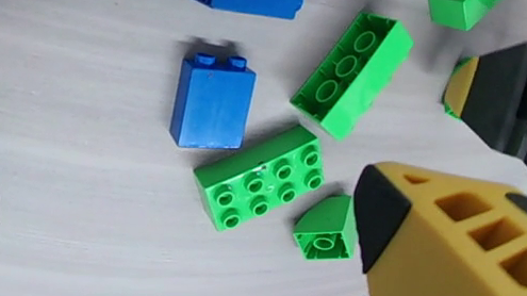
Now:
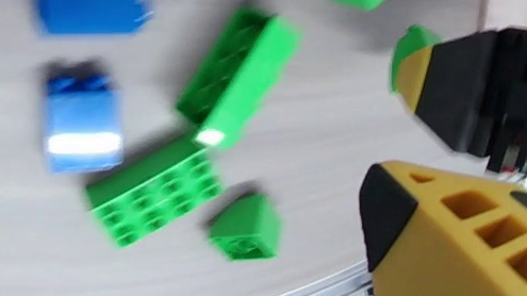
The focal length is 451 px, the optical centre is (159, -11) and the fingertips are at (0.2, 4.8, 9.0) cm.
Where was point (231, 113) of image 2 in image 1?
[345, 108]
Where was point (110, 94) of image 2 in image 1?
[248, 76]
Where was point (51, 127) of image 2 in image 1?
[185, 101]
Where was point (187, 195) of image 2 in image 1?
[293, 184]
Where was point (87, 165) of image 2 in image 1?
[212, 143]
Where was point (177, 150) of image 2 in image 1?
[290, 140]
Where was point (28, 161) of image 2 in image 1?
[152, 133]
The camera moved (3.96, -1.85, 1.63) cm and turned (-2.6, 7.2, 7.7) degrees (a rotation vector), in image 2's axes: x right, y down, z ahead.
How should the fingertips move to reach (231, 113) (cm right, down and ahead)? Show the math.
Same point in image 1: (345, 108)
Lens distortion: too large to triangulate
Estimated depth ≈ 19.1 cm
Right of the camera ≈ 3.2 cm
Down from the camera ≈ 5.5 cm
Offset = (right, down, depth) - fingertips = (3.2, 5.5, 19.1) - (0.2, 4.8, 9.0) = (3.0, 0.7, 10.1) cm
Between the fingers? no
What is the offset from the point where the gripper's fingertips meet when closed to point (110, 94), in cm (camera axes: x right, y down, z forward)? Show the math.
Same point in image 1: (248, 76)
Lens distortion: small
With the camera's turn undone = (248, 76) rotated by (2.6, -7.2, -7.7) degrees = (199, 45)
Parallax in x = 199 - 110 = 89 px
Pixels from centre = 199 - 159 = 40 px
Depth = (focal length × move right - pixels from centre × move ahead) / parallax = (451 × 3.96 - 40 × 1.63) / 89 = (1785.96 - 65.2) / 89 = 1720.76 / 89 = 19.3 cm
Right of the camera = (x - centre x) × depth / focal length = (110 - 159) × 19.3 / 451 = -2.1 cm
Down from the camera = (y - centre y) × depth / focal length = (94 - (-11)) × 19.3 / 451 = 4.5 cm
Offset = (right, down, depth) - fingertips = (-2.1, 4.5, 19.3) - (0.2, 4.8, 9.0) = (-2.3, -0.3, 10.3) cm
Between the fingers? no
